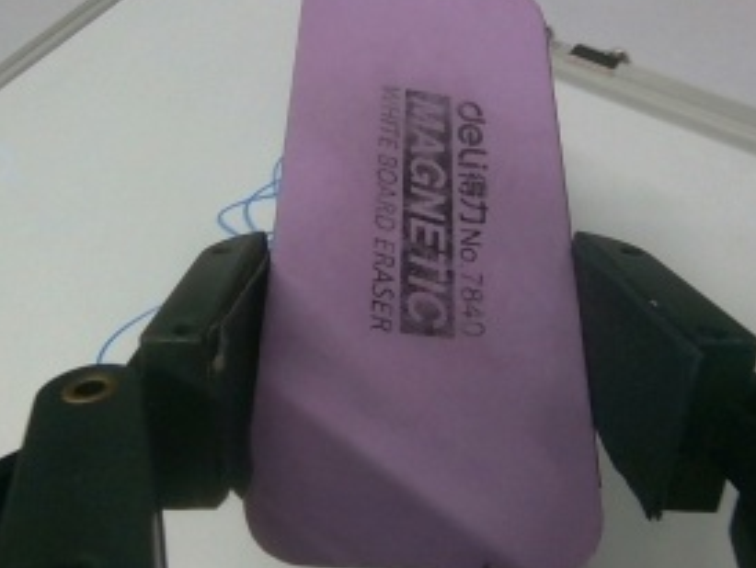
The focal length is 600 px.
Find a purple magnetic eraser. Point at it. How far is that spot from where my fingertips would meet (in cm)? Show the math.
Where the fingertips would meet: pixel (405, 282), depth ≈ 11.2 cm
Purple magnetic eraser: pixel (426, 464), depth ≈ 7.5 cm
Forward = object depth − fingertip depth = 7.5 − 11.2 = -3.7 cm
Right of the fingertips ≈ 0.0 cm
Down from the fingertips ≈ 2.1 cm
Distance = √(forward² + right² + down²) = √((-3.7)² + 0.0² + 2.1²) = 4.3 cm
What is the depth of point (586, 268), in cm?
8.4
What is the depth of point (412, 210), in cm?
8.7
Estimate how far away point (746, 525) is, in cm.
6.4
